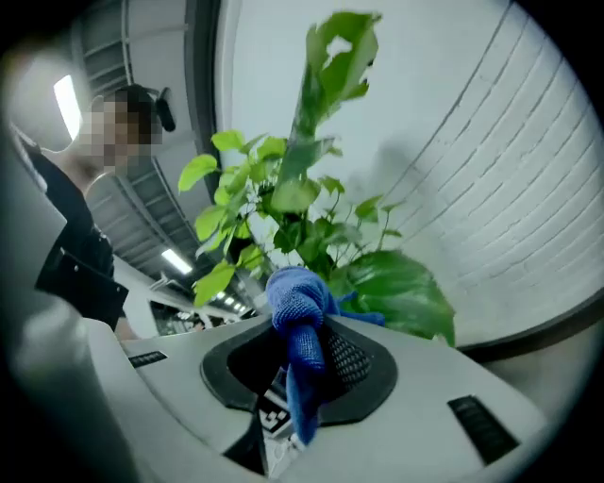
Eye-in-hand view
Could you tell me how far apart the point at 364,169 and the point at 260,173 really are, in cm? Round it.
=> About 43 cm
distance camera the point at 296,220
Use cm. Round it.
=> About 47 cm
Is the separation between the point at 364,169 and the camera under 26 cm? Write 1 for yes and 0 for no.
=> 0
